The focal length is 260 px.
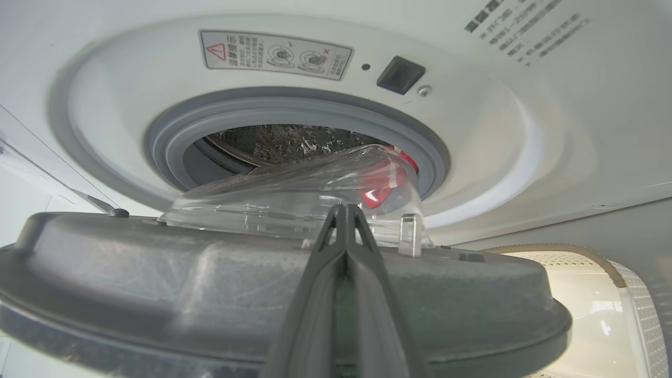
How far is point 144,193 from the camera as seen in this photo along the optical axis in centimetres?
29.9
